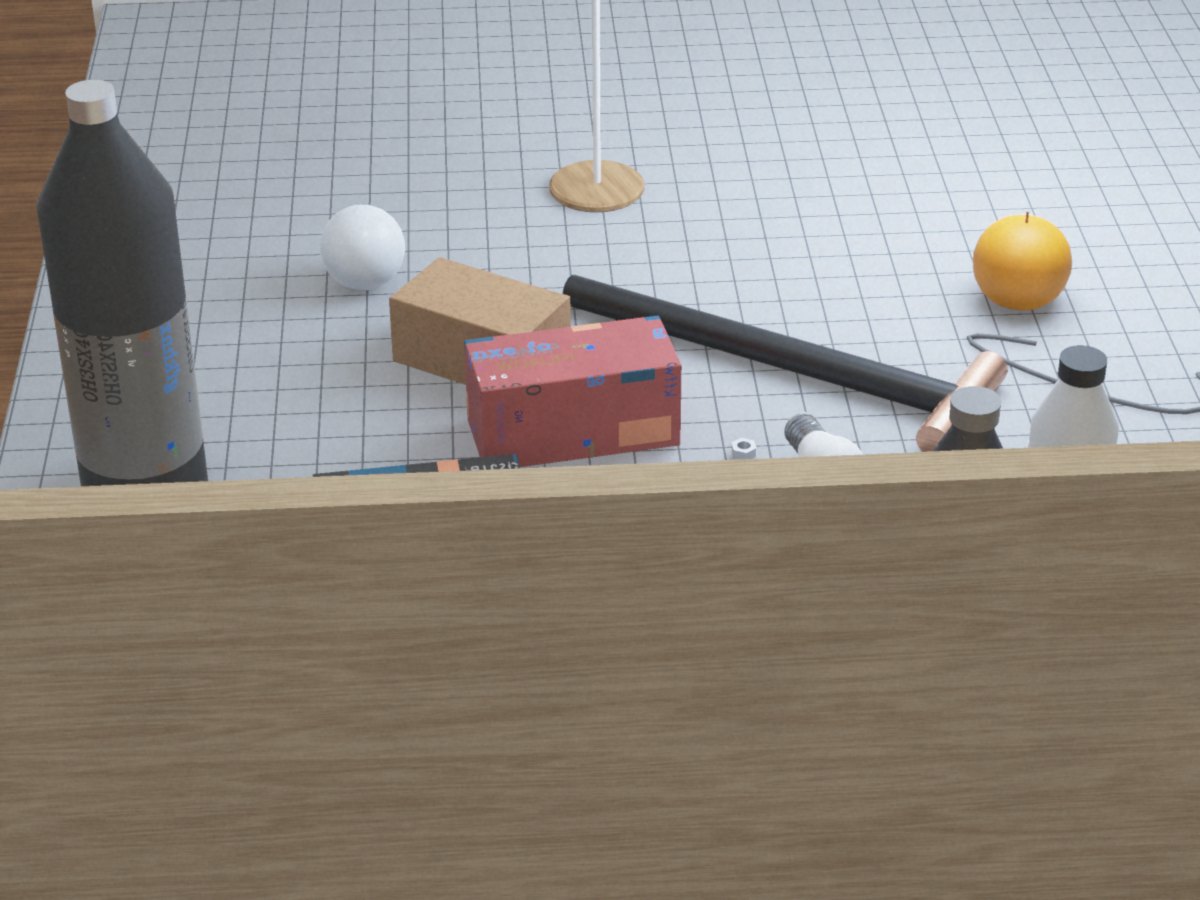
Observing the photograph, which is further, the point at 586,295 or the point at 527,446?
the point at 586,295

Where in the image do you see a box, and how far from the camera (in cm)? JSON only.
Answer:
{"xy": [574, 391], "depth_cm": 171.5}

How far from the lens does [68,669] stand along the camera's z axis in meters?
0.995

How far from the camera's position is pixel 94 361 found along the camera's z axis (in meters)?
1.612

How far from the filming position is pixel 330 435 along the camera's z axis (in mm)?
1776

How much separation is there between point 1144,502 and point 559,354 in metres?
0.799

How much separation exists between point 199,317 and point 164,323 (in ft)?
0.974

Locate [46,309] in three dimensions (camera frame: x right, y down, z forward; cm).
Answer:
(-43.3, -11.0, 191.8)

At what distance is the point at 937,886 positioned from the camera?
3.606ft

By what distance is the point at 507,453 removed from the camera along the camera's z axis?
1733 mm

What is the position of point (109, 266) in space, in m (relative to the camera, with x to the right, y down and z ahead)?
(-0.314, -0.117, 1.569)

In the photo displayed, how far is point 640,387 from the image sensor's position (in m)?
1.726

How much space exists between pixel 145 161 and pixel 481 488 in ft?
2.253

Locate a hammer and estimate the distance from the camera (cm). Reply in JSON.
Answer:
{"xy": [794, 353], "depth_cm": 182.3}

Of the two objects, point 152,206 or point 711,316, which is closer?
point 152,206

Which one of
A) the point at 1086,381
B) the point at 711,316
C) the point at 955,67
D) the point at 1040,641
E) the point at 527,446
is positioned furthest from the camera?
the point at 955,67

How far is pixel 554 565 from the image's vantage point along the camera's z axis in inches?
38.56

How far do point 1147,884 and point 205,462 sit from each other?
825 millimetres

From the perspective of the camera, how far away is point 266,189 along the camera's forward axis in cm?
207.1
